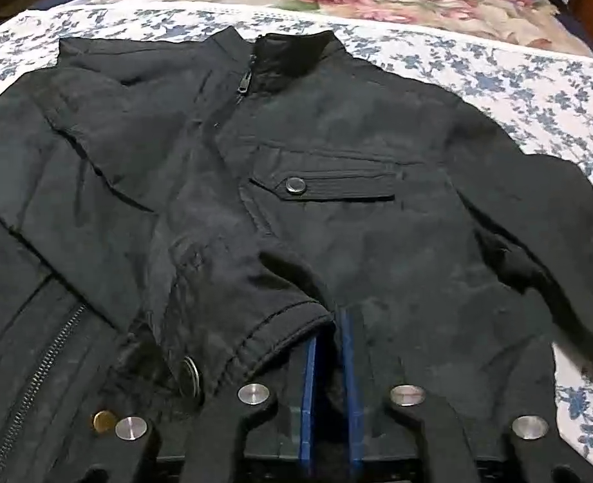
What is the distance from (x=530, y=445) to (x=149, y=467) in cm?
6.9

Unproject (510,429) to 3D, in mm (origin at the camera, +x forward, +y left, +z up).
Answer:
(62, -40, -37)

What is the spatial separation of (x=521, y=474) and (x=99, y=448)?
7.5cm

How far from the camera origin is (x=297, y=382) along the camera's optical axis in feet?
0.276

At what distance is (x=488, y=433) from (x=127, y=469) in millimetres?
67

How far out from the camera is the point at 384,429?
70 mm

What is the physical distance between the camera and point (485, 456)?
0.061 meters

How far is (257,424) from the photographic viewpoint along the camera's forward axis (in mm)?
72

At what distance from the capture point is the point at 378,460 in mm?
63

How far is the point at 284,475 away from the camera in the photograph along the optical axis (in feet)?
0.213

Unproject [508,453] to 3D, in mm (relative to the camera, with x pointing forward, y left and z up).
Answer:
(59, -38, -40)

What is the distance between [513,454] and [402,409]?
24mm

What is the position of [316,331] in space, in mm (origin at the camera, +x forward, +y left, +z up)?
(100, -5, -23)

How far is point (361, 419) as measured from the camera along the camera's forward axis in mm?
72

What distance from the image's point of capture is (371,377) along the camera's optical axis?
8.3 centimetres

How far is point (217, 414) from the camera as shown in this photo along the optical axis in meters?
0.071
